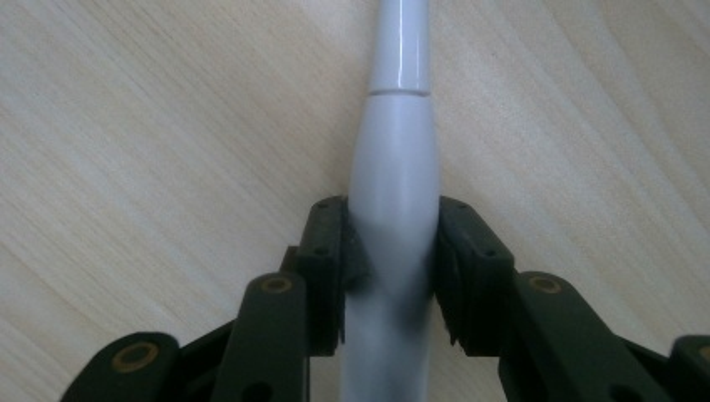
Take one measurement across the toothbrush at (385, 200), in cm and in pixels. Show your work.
True size ~ 2.1 cm
Endpoints: (348, 199), (437, 202)
Apparent size = sqrt((437 - 348)**2 + (202 - 199)**2) = 89 px
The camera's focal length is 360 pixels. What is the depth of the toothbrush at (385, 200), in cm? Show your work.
Distance from the camera = focal length * true size / apparent size = 360 * 2.1 / 89 = 8.5 cm
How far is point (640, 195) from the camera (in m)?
0.110
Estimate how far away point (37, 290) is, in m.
0.121
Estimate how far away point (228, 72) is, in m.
0.106
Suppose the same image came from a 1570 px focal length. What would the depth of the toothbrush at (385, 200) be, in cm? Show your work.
Distance from the camera = focal length * true size / apparent size = 1570 * 2.1 / 89 = 37.0 cm
